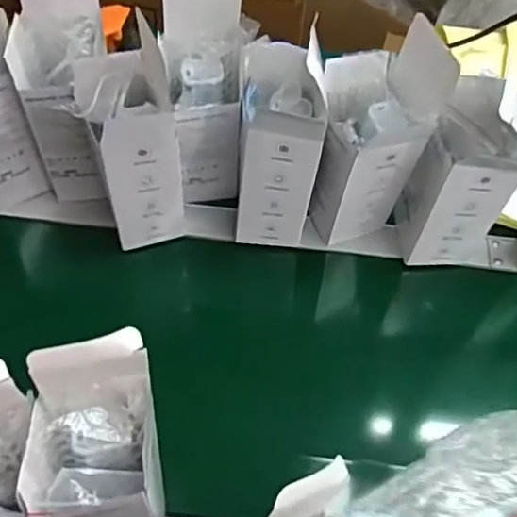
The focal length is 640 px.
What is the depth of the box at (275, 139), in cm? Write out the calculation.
Opposite edges: (286, 42), (278, 245)
Physical span ≈ 20.5 cm
Span in pixels = sqrt((286 - 278)^2 + (245 - 42)^2) = 203 px
Depth = focal length * physical span / span in pixels = 640 * 20.5 / 203 = 64.6 cm
